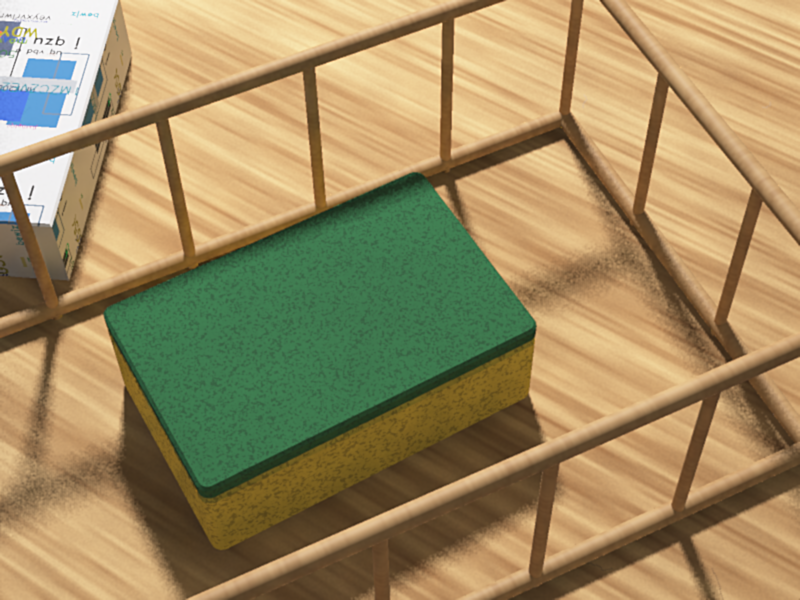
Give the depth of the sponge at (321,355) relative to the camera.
42.2 cm.
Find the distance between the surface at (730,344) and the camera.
46.2 cm.
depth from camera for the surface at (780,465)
43.7 cm.
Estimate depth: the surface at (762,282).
48.4 cm.
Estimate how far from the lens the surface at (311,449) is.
41.0 cm.
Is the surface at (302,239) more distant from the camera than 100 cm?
No.
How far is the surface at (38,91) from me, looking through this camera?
49.7 cm.
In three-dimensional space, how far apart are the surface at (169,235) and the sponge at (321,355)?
10.2 cm.
